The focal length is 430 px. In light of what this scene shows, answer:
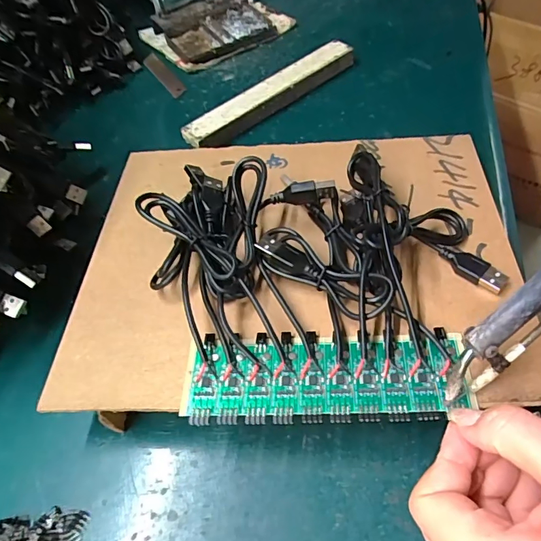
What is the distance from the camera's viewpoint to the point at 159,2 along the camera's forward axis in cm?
51.5

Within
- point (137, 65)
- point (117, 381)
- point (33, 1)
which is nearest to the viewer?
point (117, 381)

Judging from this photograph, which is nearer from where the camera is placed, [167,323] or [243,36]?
[167,323]

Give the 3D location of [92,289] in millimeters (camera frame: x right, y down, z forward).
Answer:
(-107, 12, 269)

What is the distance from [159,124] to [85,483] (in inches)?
12.97

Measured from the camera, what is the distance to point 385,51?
0.48 metres

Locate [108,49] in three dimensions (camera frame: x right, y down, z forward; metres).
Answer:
(-0.170, -0.233, 0.487)

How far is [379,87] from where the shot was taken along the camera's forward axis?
43.8 centimetres

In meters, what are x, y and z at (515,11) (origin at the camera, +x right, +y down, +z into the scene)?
(0.673, -0.706, 1.170)

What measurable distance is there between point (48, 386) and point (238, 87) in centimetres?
35.5

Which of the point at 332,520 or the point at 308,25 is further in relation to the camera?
the point at 308,25

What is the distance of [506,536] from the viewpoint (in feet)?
0.45

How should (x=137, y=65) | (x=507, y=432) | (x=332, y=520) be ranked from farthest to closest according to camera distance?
(x=137, y=65) > (x=332, y=520) > (x=507, y=432)

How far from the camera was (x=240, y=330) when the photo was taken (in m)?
0.23

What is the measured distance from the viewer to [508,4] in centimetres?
118.1

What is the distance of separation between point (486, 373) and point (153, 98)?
0.42 metres

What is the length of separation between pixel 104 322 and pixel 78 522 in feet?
0.34

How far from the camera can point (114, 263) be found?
0.28 m

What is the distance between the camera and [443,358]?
0.21m

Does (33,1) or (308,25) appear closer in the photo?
(33,1)

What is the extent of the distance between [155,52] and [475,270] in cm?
44.7

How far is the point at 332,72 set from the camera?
454mm

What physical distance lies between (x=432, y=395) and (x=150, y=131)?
36.1cm
